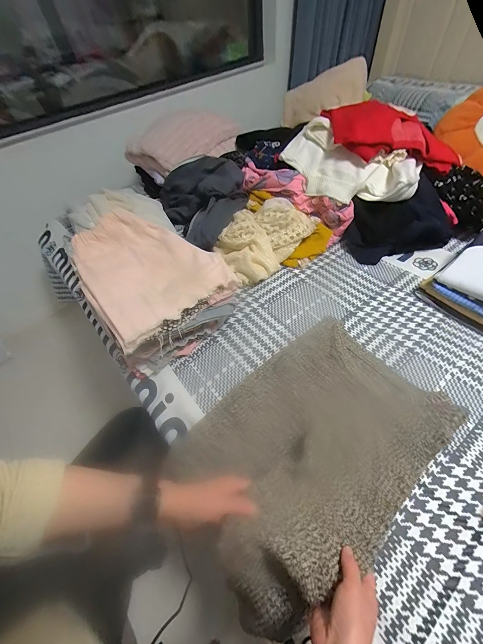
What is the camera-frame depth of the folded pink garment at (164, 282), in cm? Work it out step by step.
Opposite edges: (107, 325), (218, 254)
Physical span across the line of sight ≈ 28.6 cm
Span in the image = sqrt((218 - 107)^2 + (325 - 254)^2) = 132 px
Focal length ≈ 270 px
Depth = focal length * physical span / span in the image = 270 * 28.6 / 132 = 58.5 cm
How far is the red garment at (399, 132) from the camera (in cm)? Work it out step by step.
Opposite edges: (333, 139), (459, 158)
Physical span across the line of sight ≈ 35.2 cm
Span in the image = sqrt((459 - 333)^2 + (158 - 139)^2) = 127 px
Depth = focal length * physical span / span in the image = 270 * 35.2 / 127 = 74.8 cm
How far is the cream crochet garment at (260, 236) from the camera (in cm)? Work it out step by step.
Opposite edges: (291, 203), (230, 269)
Physical span across the line of sight ≈ 24.8 cm
Span in the image = sqrt((291 - 230)^2 + (269 - 203)^2) = 90 px
Depth = focal length * physical span / span in the image = 270 * 24.8 / 90 = 74.4 cm
